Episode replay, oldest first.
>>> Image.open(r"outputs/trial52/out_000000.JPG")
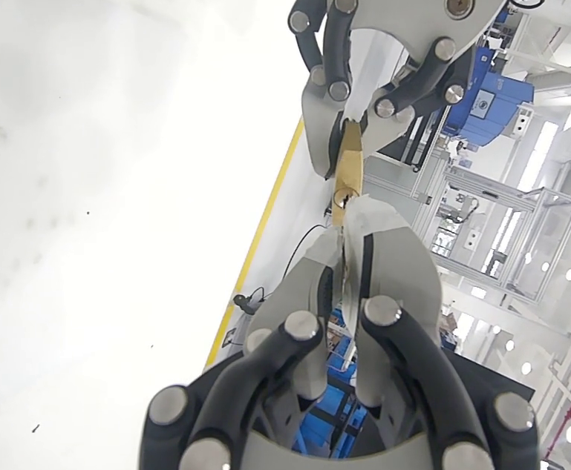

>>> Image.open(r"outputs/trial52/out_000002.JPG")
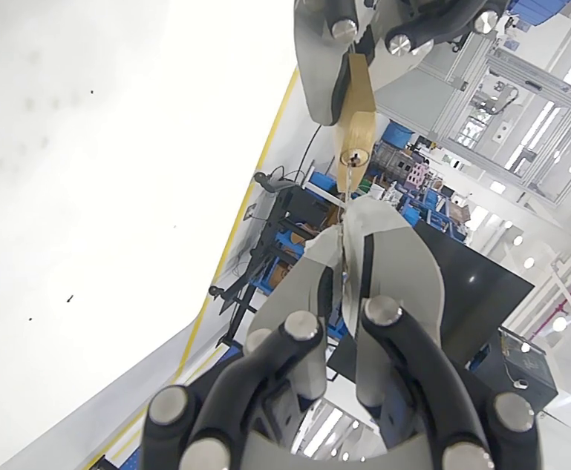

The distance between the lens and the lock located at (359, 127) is 0.123m.
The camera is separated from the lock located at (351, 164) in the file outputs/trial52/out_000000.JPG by 0.177m.
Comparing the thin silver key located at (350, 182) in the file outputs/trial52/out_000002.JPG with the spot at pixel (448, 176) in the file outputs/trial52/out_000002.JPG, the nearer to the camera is the thin silver key located at (350, 182) in the file outputs/trial52/out_000002.JPG.
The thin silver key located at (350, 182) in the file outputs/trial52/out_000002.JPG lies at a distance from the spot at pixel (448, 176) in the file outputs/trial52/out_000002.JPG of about 5.530m.
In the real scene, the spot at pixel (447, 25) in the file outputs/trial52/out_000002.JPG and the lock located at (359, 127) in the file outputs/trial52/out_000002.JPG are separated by 0.042m, point to point.
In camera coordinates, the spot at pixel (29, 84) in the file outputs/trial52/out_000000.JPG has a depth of 0.219m.
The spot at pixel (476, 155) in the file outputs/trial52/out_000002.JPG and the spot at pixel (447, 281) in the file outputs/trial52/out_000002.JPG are 1.469m apart.
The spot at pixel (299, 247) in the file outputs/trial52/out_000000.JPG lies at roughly 2.996m from the camera.
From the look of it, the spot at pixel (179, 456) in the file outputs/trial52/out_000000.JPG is 0.069m from the camera.
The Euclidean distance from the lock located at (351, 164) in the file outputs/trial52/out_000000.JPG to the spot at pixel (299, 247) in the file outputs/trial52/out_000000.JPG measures 2.824m.
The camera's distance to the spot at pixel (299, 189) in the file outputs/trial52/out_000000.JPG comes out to 2.475m.
